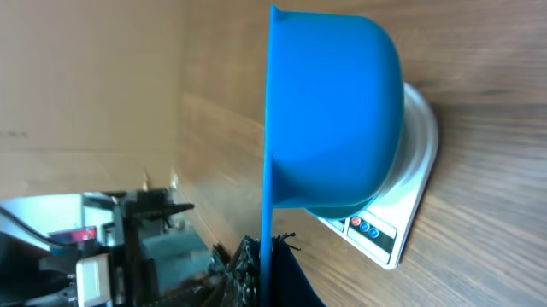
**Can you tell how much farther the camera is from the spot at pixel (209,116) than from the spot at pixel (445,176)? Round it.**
19 inches

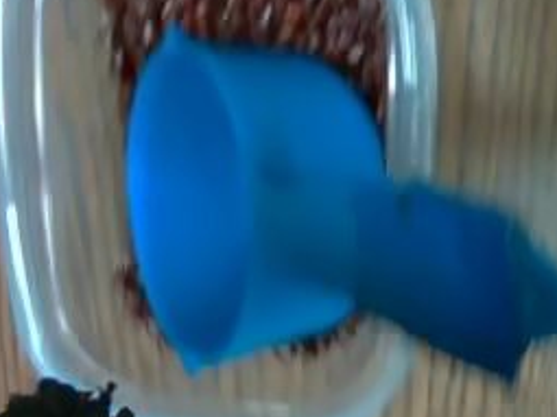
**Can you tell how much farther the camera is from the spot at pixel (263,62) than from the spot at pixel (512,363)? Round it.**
4 inches

